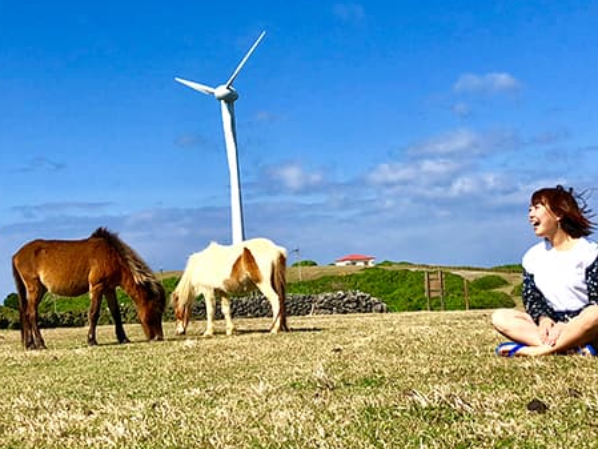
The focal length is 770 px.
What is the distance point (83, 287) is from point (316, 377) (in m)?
10.2

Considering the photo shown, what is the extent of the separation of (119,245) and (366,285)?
26.8 meters

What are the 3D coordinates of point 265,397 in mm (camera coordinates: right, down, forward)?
(-270, 1400, 6229)

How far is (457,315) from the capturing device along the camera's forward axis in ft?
76.1

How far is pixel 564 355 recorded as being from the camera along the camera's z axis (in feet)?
24.9

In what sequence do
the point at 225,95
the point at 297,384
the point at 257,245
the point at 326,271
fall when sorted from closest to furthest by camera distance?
the point at 297,384 < the point at 257,245 < the point at 225,95 < the point at 326,271

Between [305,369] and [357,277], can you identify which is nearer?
[305,369]

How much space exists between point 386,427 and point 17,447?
2.39m

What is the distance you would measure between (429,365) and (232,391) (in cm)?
212

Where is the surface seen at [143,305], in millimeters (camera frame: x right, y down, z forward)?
(-3312, 1729, 16297)

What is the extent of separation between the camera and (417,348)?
9.81 metres

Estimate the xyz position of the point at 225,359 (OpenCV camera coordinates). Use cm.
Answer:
(-97, 179, 1021)

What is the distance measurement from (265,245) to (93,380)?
28.9 ft

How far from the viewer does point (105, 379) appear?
8669mm

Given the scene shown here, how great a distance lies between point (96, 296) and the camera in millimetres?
16029

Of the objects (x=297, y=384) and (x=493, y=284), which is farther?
(x=493, y=284)

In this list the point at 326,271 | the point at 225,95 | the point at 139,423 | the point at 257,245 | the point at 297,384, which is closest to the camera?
the point at 139,423

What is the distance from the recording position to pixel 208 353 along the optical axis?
37.1 ft

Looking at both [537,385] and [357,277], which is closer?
[537,385]

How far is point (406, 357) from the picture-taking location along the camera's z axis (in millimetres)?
8727

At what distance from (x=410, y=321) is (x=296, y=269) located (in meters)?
37.1

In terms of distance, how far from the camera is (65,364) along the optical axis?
10946 mm

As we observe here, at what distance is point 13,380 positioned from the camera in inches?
358
